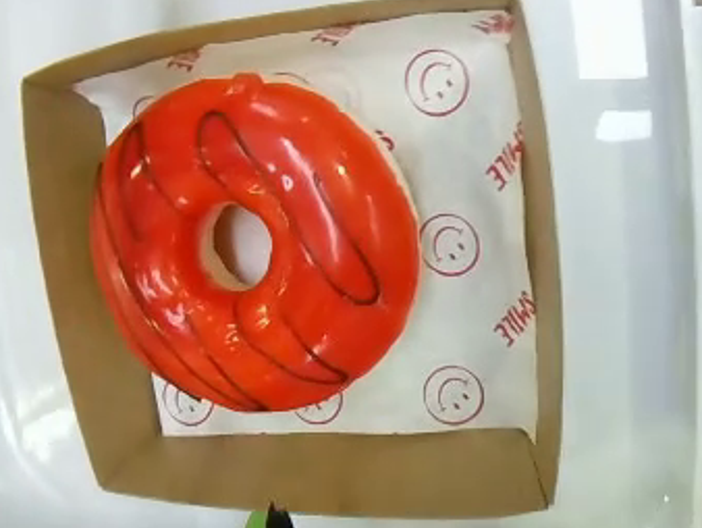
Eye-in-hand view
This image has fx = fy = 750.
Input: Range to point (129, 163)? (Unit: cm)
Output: Its depth is about 19.2 centimeters.
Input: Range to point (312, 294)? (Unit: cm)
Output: Its depth is about 18.3 centimeters.
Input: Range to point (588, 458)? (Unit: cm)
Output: Its depth is about 20.5 centimeters.
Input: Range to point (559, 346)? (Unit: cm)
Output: Its depth is about 18.2 centimeters.
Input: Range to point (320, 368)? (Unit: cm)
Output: Its depth is about 19.0 centimeters.
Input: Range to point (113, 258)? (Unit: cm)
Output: Its depth is about 19.8 centimeters.
